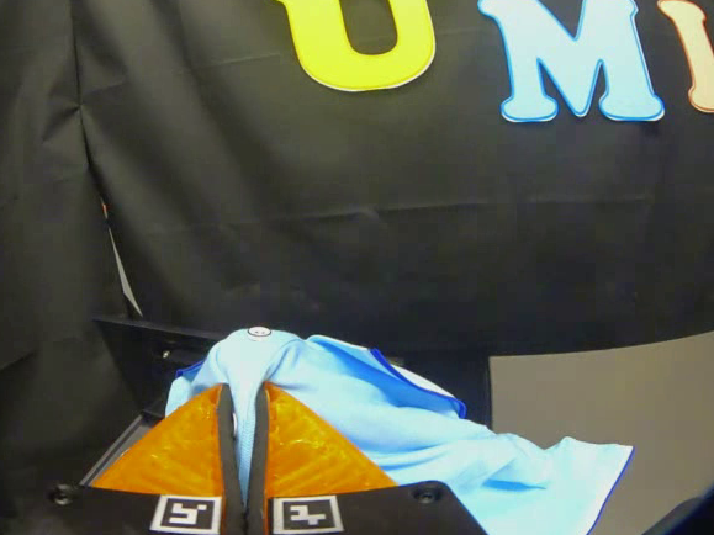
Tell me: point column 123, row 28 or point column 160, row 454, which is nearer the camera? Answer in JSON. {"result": "point column 160, row 454"}
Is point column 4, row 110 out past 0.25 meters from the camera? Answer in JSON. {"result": true}
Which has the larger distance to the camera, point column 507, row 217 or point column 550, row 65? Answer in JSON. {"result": "point column 507, row 217"}
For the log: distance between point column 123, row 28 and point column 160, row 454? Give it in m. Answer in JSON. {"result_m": 0.946}
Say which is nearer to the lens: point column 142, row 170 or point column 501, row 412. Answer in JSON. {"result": "point column 501, row 412"}
